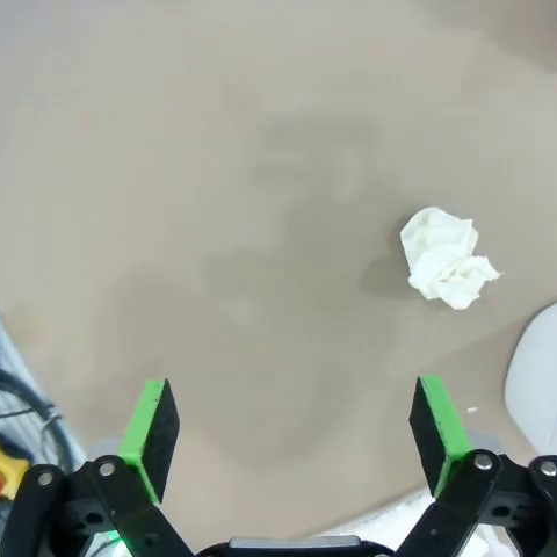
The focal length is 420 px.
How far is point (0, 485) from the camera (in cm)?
44.7
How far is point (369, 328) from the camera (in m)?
0.34
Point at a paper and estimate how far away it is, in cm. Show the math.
Pixel: (438, 240)
Edge pixels: (419, 211), (468, 305)
Size in pixels = √((468 − 419)² + (305 − 211)²) = 106 px
Actual size ≈ 8.0 cm
Distance = focal length × actual size ÷ size in pixels = 420 × 8.0 ÷ 106 = 31.7 cm
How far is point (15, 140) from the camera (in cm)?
28.5
